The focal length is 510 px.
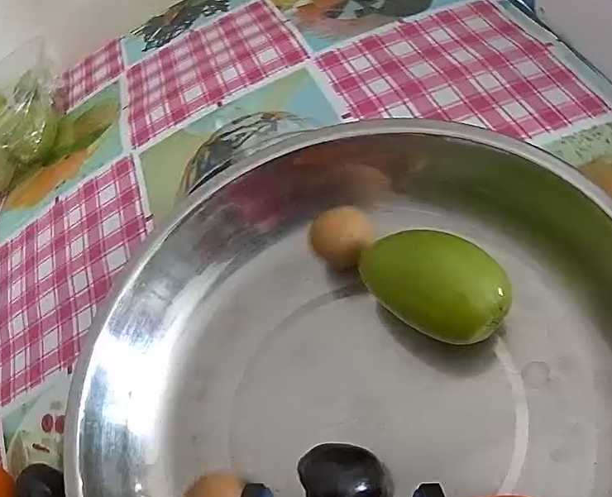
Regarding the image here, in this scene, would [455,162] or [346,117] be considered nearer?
[455,162]

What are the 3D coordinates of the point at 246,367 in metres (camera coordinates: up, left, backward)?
(-0.049, 0.025, -0.206)

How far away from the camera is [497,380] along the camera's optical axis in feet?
0.56

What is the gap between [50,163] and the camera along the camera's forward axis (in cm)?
34.8

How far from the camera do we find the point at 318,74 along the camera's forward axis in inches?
11.53

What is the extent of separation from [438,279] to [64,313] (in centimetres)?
20.5

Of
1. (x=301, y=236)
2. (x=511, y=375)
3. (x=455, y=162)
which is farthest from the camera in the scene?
(x=301, y=236)

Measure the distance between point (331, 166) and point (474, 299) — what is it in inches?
3.57

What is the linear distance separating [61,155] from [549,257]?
33.0 centimetres

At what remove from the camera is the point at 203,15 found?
0.39m

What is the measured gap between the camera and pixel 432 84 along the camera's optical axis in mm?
264

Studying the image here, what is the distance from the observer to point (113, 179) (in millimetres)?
303

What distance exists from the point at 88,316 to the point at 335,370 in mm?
142

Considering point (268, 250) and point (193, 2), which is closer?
point (268, 250)

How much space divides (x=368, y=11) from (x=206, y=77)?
11.5 centimetres

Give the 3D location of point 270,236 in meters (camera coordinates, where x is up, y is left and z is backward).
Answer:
(0.006, 0.016, -0.229)

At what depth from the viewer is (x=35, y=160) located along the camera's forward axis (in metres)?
0.35

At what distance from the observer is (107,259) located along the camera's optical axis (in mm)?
269

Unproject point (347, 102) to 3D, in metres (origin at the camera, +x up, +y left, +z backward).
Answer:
(0.082, -0.022, -0.273)

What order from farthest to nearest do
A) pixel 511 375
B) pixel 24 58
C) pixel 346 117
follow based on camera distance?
1. pixel 24 58
2. pixel 346 117
3. pixel 511 375

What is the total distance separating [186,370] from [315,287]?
0.07 metres

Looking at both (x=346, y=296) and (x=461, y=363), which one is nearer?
(x=461, y=363)

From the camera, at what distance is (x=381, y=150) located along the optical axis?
0.695 ft
